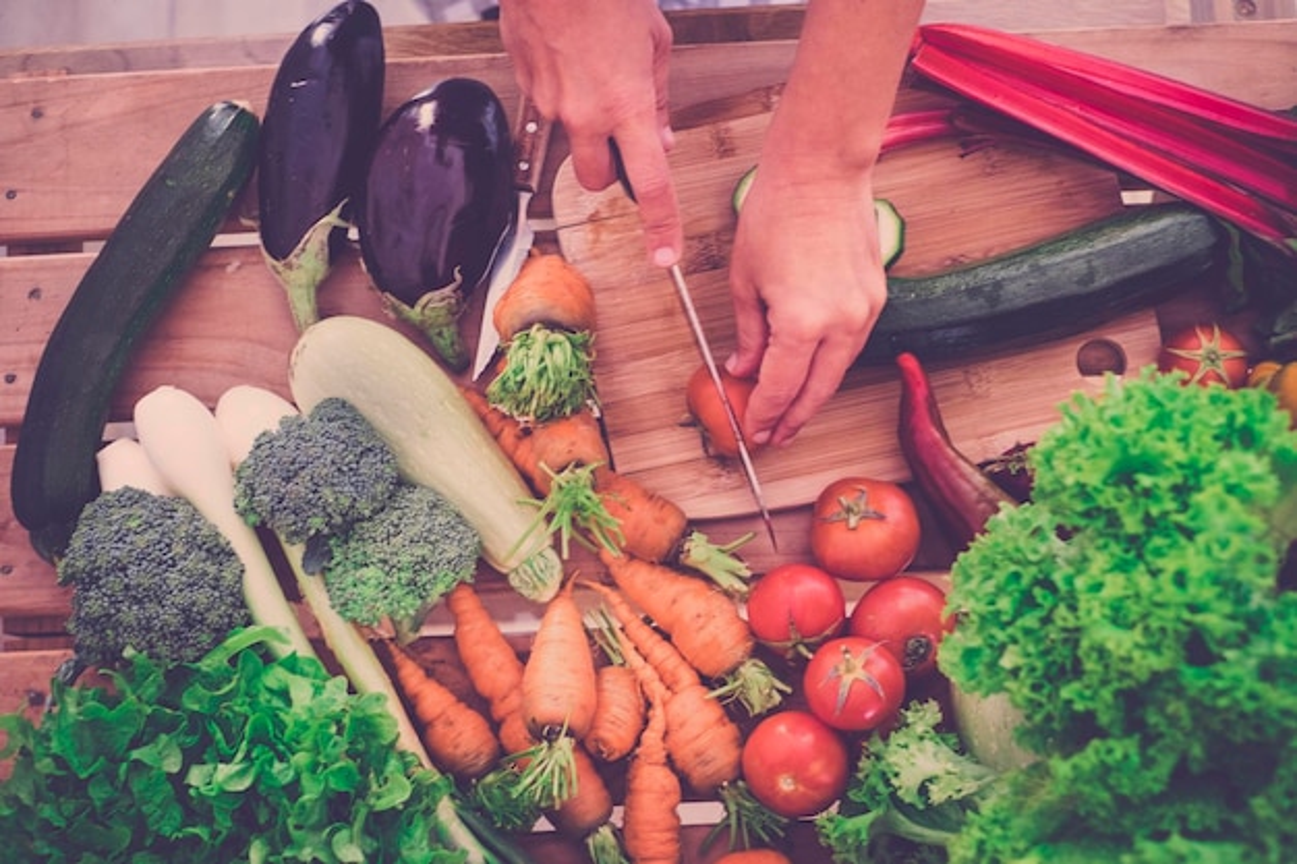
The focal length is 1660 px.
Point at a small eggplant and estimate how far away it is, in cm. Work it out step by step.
Pixel: (438, 206)
Endpoints: (442, 359), (454, 79)
Size in the image = √((454 - 442)² + (359 - 79)²) = 280 px
Physical size ≈ 15.7 cm
Distance from the camera = focal length · physical size / size in the image = 1660 · 15.7 / 280 = 93.1 cm
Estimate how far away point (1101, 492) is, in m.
0.75
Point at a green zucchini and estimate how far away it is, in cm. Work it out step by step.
Pixel: (123, 318)
Endpoints: (19, 521), (231, 102)
Size in the image = √((231 - 19)² + (521 - 102)²) = 470 px
Physical size ≈ 27.2 cm
Distance from the camera = focal length · physical size / size in the image = 1660 · 27.2 / 470 = 96.1 cm
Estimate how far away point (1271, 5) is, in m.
1.04
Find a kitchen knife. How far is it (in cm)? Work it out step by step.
Pixel: (707, 363)
Endpoints: (616, 144), (777, 550)
Size in the image = √((777 - 616)² + (550 - 144)²) = 437 px
Physical size ≈ 24.7 cm
Distance from the camera = focal length · physical size / size in the image = 1660 · 24.7 / 437 = 93.8 cm
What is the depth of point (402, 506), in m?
0.94
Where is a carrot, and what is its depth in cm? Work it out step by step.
Pixel: (684, 705)
Endpoints: (603, 585), (728, 782)
Size in the image = √((728 - 603)² + (782 - 585)²) = 233 px
Physical size ≈ 13.1 cm
Distance from the camera = focal length · physical size / size in the image = 1660 · 13.1 / 233 = 93.3 cm
